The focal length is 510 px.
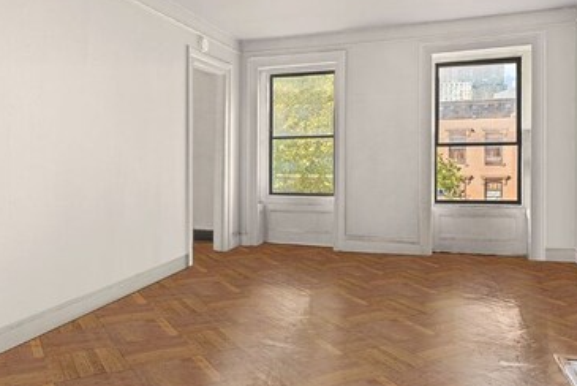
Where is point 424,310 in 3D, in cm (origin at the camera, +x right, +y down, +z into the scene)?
(98, 84, 380)

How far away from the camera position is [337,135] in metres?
6.16

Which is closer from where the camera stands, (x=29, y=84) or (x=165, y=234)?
(x=29, y=84)

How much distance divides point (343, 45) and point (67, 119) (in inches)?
143

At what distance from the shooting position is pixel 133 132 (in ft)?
13.7

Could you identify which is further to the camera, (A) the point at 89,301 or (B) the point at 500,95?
(B) the point at 500,95

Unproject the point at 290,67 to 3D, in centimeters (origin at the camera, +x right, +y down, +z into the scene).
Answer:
(2, -159, 640)

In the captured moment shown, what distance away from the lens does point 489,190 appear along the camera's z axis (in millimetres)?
6115

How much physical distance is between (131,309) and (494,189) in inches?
170

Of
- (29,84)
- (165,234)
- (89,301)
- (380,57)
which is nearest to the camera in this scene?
(29,84)

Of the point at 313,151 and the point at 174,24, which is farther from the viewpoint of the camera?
the point at 313,151

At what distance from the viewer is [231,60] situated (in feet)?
20.2

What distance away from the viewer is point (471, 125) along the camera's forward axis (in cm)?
610

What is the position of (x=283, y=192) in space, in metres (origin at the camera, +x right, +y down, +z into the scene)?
(-0.07, -0.02, 6.73)

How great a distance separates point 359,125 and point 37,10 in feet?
12.6

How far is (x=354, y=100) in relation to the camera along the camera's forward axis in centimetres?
610

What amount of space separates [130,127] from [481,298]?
3127 millimetres

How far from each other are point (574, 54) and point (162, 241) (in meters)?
4.48

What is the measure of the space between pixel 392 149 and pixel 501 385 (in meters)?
3.69

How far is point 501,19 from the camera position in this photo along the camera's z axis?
5449 millimetres

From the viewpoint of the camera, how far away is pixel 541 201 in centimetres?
544

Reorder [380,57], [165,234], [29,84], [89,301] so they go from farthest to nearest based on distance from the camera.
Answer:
[380,57]
[165,234]
[89,301]
[29,84]

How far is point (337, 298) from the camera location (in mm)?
4139
